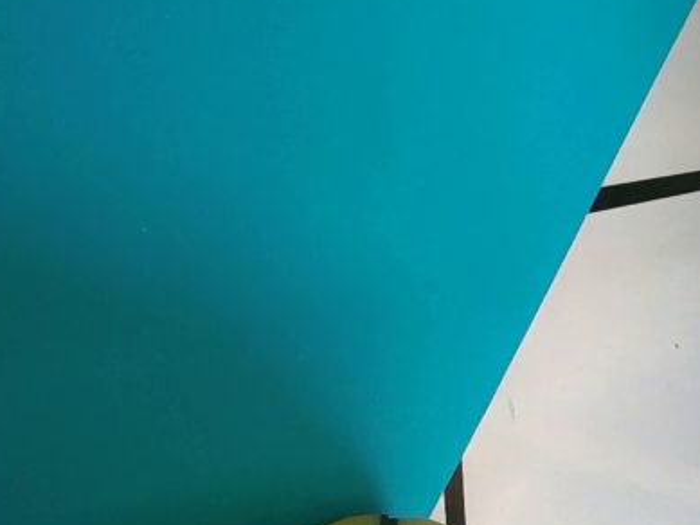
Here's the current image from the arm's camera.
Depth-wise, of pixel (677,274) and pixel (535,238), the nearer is pixel (535,238).
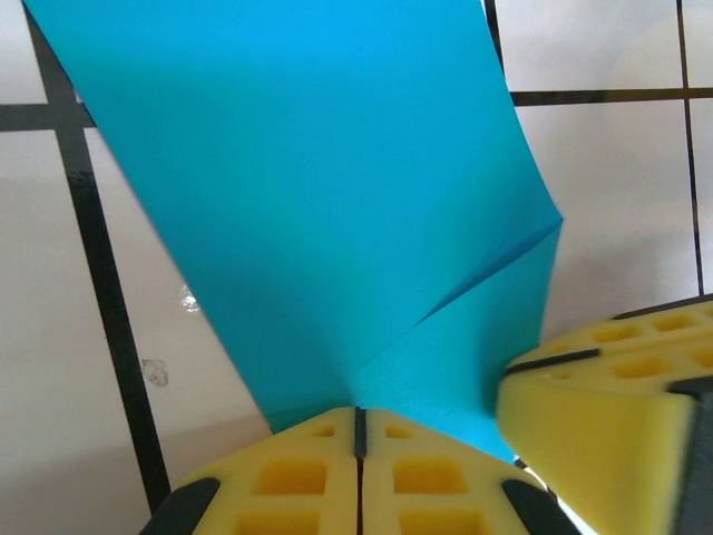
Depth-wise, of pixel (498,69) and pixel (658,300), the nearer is pixel (498,69).
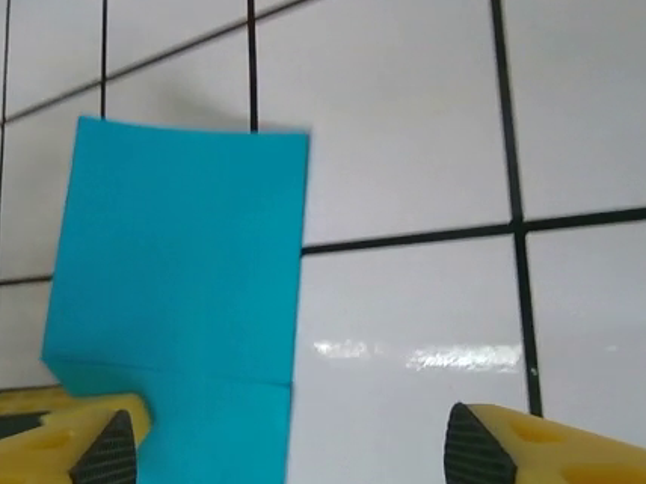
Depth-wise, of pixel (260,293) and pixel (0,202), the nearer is pixel (260,293).
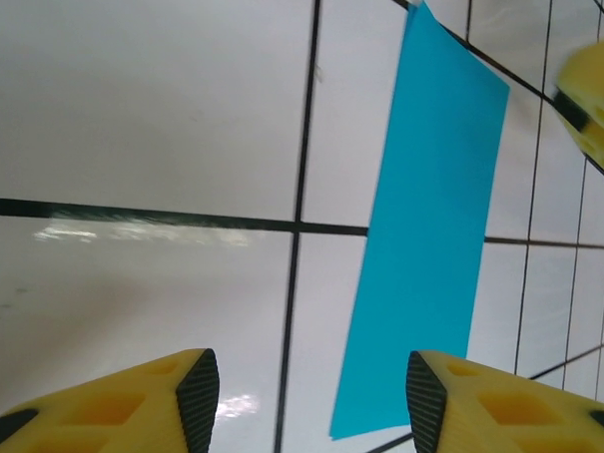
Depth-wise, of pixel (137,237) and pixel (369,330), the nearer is pixel (137,237).
